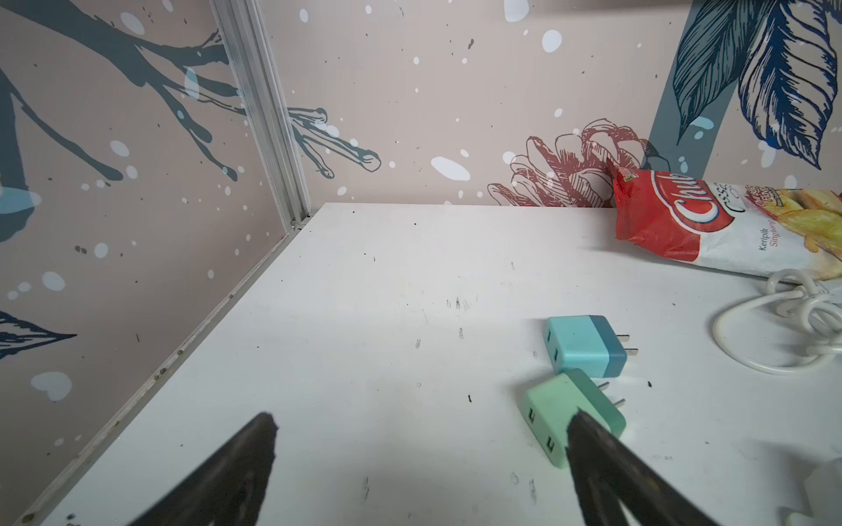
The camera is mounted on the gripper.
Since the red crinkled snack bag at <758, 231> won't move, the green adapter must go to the right in the image to meet it.
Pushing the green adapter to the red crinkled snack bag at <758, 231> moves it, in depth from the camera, farther
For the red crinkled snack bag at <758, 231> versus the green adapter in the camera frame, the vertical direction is up.
